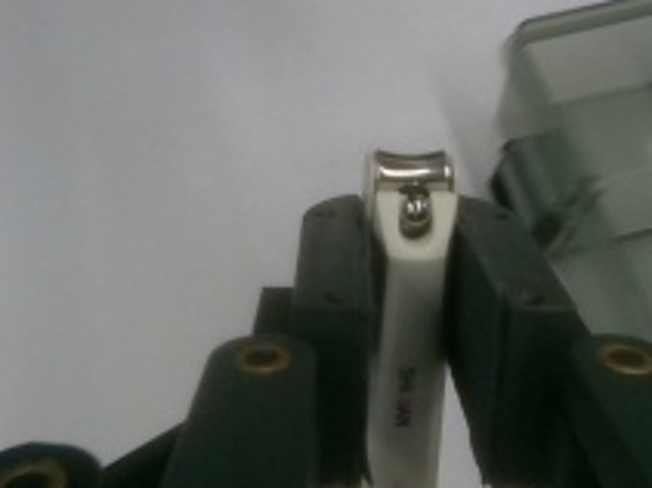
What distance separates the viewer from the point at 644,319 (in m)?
0.137

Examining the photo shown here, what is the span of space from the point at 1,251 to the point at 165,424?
72 millimetres

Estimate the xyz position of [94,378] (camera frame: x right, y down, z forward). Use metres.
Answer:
(-0.061, 0.035, 0.181)

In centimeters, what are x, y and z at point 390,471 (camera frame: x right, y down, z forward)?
(0.9, 3.1, 9.2)

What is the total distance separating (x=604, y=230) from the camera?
0.472 ft

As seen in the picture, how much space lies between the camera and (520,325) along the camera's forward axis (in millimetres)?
71

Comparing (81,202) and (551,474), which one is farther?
(81,202)

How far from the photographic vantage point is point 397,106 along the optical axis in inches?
8.16

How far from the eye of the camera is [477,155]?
0.653 feet

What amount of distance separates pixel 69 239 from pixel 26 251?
0.041ft

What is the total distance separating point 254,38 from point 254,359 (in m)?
0.173

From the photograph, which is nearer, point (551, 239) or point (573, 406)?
point (573, 406)

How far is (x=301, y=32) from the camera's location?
220 millimetres

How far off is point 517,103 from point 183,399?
11.6 cm

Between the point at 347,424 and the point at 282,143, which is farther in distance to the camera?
the point at 282,143

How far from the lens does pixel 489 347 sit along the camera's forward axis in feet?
0.247

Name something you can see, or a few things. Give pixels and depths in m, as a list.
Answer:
- nail clipper (403, 347): 0.087 m

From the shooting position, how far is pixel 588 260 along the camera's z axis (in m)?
0.156
